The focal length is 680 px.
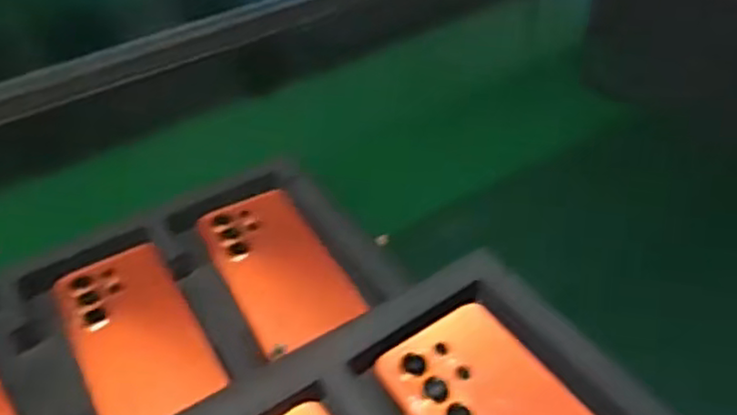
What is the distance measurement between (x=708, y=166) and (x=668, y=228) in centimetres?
9.6

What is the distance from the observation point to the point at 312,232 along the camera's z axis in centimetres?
57.3

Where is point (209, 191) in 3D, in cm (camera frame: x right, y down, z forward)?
(-13.5, -1.4, 59.2)

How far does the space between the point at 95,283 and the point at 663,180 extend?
2.213 feet

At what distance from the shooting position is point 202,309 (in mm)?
514

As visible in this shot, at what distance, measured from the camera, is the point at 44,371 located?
477 millimetres

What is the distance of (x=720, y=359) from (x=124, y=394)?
68.4 centimetres

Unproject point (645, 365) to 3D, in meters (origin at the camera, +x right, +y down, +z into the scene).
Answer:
(0.194, 0.110, 0.472)

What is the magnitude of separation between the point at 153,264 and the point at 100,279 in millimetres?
40

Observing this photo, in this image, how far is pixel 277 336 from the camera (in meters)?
0.486

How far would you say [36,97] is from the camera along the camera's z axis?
2.907ft

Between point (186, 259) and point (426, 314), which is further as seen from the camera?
point (186, 259)

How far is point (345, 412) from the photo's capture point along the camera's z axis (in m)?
0.367

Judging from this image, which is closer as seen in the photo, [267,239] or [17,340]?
[17,340]

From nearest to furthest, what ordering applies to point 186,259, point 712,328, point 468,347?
point 468,347, point 186,259, point 712,328

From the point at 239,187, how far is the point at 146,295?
0.127 metres

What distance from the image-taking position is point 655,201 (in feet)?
2.847

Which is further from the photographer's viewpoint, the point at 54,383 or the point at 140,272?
the point at 140,272

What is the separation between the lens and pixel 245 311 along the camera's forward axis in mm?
507

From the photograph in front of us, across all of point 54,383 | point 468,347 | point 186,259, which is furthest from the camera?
point 186,259

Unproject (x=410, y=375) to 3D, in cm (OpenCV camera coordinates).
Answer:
(2.4, 9.5, 39.0)

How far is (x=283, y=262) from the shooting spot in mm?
543

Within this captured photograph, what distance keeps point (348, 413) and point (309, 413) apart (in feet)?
0.071
